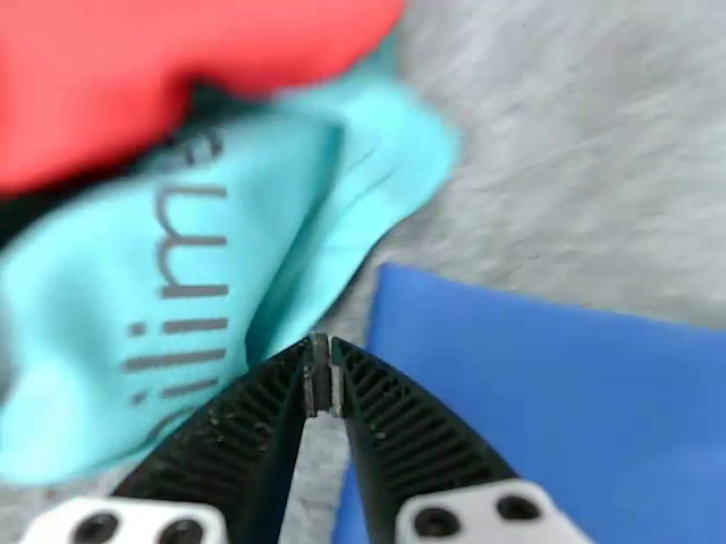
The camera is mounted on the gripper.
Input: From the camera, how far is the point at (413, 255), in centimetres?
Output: 14.0 cm
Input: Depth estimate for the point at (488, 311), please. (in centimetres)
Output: 14.5 cm
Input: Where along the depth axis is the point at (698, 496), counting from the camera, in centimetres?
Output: 16.1 cm
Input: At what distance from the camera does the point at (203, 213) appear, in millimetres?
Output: 96 mm
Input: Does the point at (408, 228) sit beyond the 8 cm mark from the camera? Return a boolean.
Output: true
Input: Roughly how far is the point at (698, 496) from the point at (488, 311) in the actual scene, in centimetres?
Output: 9.4 cm
